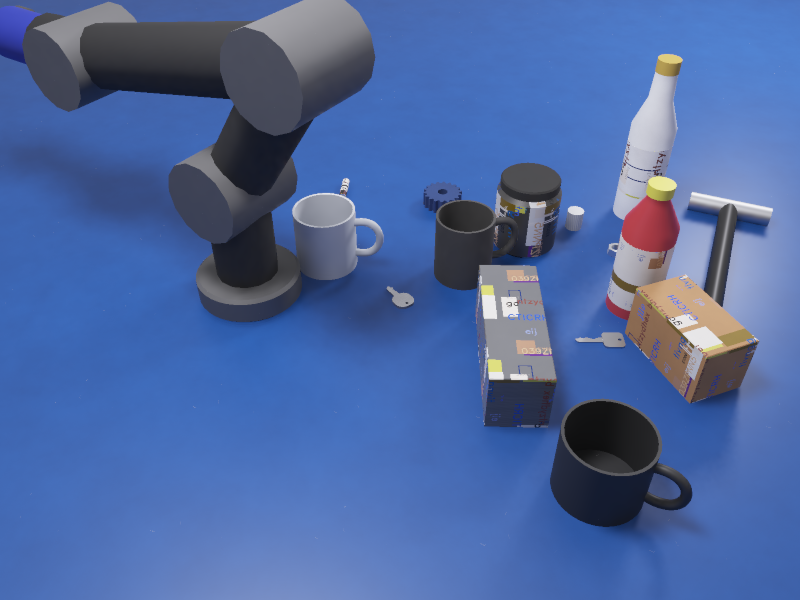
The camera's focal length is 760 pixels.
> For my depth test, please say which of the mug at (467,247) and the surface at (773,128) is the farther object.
the surface at (773,128)
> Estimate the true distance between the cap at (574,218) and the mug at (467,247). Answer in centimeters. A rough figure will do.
approx. 21 cm
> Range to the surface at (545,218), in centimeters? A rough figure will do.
approx. 98 cm
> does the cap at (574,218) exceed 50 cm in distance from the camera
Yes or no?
yes
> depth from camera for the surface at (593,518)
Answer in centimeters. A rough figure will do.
approx. 70 cm
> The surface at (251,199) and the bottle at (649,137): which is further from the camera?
the bottle at (649,137)
